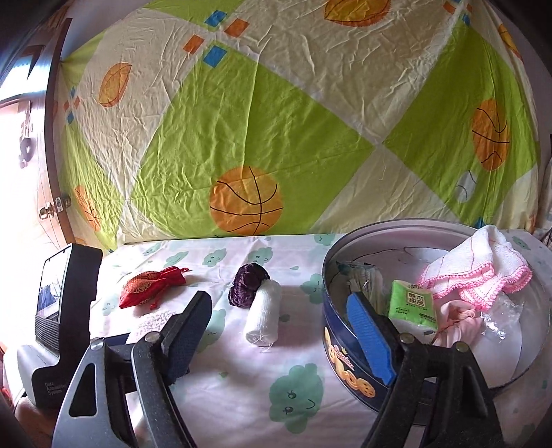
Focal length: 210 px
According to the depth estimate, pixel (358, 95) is 27 centimetres from the camera.
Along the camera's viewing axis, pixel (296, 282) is 29 centimetres out.
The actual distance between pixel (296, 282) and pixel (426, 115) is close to 37 centimetres.
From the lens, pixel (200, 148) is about 35 centimetres away.
